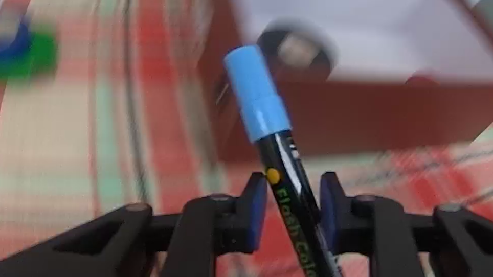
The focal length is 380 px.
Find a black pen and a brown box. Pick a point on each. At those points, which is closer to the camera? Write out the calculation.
Black pen: pixel (263, 111), depth ~ 12.5 cm
Brown box: pixel (379, 58), depth ~ 43.5 cm
Comparison: 12.5 < 43.5
Answer: black pen
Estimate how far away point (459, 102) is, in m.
0.288
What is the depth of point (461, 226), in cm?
8.2
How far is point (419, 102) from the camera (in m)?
0.264
